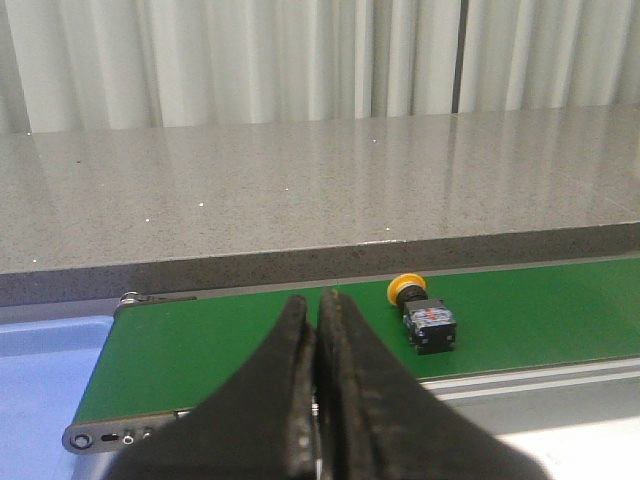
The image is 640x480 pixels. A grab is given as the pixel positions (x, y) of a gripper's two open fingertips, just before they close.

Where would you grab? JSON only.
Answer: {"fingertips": [[377, 315], [462, 319]]}

